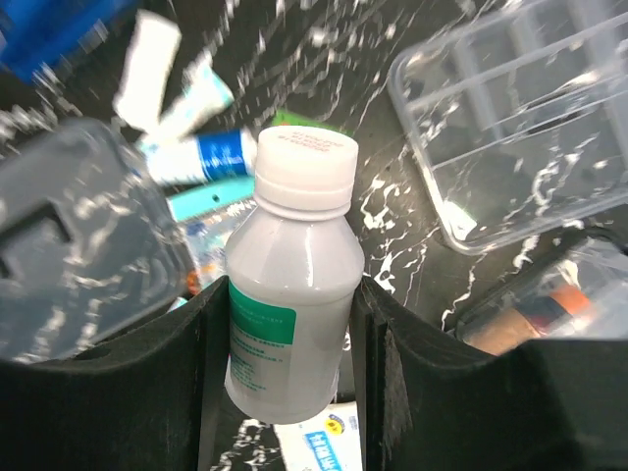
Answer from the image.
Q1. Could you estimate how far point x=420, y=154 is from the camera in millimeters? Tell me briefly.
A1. About 302 millimeters.

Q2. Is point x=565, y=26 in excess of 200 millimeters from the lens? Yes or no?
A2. Yes.

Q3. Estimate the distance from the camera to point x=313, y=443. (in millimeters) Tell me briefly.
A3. 316 millimeters or so.

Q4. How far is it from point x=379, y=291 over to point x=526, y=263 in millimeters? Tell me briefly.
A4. roughly 233 millimeters

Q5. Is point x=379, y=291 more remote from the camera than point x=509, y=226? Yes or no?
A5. No.

